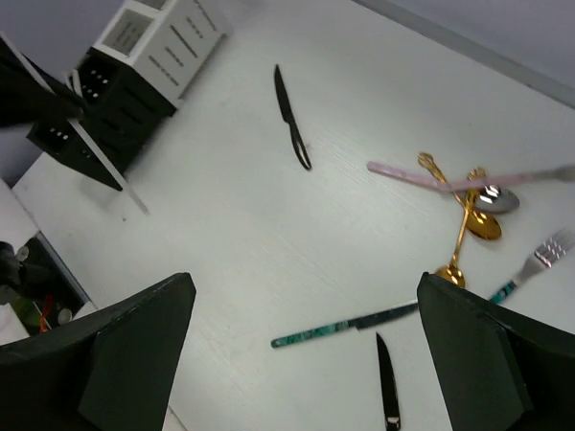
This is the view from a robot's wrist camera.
Prompt: In image coordinates, must the gold spoon near column 482, row 224 move up or down to reach the black knife near column 386, row 373?
Response: Down.

Prompt: Is the teal-handled fork near column 554, row 248 within reach for the gripper fingertips if they can only go 74 cm in a straight line? Reply YES or NO.
Response: YES.

Prompt: Which way do you shift the gripper sideways to narrow the gap between it and the black knife near column 386, row 373?
Response: Right.

